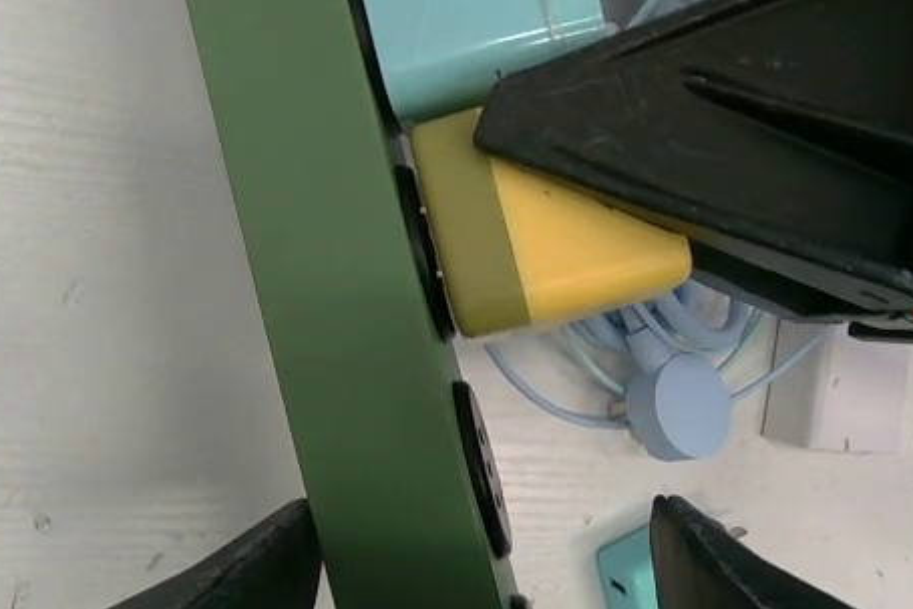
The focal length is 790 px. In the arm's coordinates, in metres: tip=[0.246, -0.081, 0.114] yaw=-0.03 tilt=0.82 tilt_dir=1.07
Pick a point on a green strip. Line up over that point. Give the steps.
Green strip: pixel (364, 368)
Spot straight below the gripper: (488, 503)
Gap right in the image ≈ -0.024 m
Gap up in the image ≈ 0.027 m
Image right, in the arm's axes = (cos(yaw), sin(yaw)) = (cos(-0.03), sin(-0.03)) = (1.000, -0.030)
Image up, in the arm's axes = (-sin(yaw), cos(yaw)) = (0.030, 1.000)
Move = gap right · image right + gap up · image up = -0.024 · (1.000, -0.030) + 0.027 · (0.030, 1.000) = (-0.023, 0.028) m
Goal = tip + move = (0.246, -0.081) + (-0.023, 0.028) = (0.223, -0.053) m
Distance to move = √((-0.023)² + 0.028²) = 0.036 m
Lined up before the move (within 0.02 m)? 0.036 ≥ 0.02, so no
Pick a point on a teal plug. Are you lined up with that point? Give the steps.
Teal plug: pixel (624, 559)
Spot straight below the gripper: (488, 503)
Gap right in the image ≈ 0.098 m
Gap up in the image ≈ -0.061 m
Image right, in the arm's axes = (cos(yaw), sin(yaw)) = (cos(-0.03), sin(-0.03)) = (1.000, -0.030)
Image up, in the arm's axes = (-sin(yaw), cos(yaw)) = (0.030, 1.000)
Move = gap right · image right + gap up · image up = 0.098 · (1.000, -0.030) + (-0.061) · (0.030, 1.000) = (0.096, -0.064) m
Goal = tip + move = (0.246, -0.081) + (0.096, -0.064) = (0.342, -0.145) m
Distance to move = √(0.096² + (-0.064)²) = 0.115 m
Lined up (within 0.02 m)? 0.115 ≥ 0.02, so no
